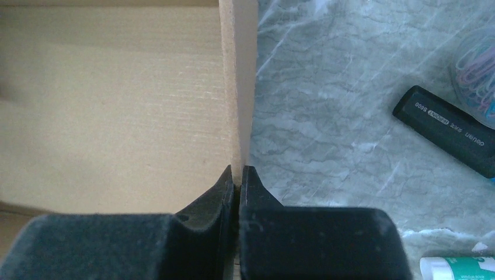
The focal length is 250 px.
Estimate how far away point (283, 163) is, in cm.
19.3
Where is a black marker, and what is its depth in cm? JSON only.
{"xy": [441, 122], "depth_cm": 16.0}
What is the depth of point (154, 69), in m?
0.177
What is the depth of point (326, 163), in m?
0.188
